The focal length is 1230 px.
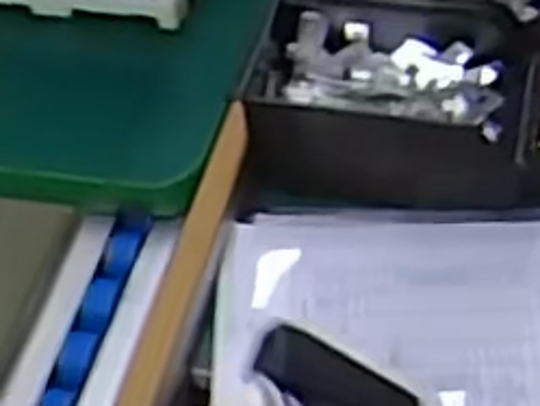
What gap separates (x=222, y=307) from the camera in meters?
0.682

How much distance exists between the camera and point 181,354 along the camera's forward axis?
2.153 ft

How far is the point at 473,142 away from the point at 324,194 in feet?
0.301

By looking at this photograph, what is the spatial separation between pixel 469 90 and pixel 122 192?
21.8 centimetres

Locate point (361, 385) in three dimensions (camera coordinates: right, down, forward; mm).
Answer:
(37, 74, 498)

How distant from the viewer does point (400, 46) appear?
0.750 m

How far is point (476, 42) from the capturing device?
29.02 inches

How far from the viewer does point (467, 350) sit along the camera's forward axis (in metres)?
0.651

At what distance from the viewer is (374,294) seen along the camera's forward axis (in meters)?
0.684

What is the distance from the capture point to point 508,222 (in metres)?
0.702

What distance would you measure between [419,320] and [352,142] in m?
0.109

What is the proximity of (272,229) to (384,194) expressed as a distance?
6.9cm

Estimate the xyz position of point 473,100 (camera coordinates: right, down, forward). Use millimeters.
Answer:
(122, -61, 740)

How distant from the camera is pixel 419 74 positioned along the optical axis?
0.756 m

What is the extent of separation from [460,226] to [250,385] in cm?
27.2

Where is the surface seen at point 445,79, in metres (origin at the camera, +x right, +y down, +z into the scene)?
(0.107, -0.076, 0.755)

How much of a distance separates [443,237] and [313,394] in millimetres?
237

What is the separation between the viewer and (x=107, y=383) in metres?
0.646
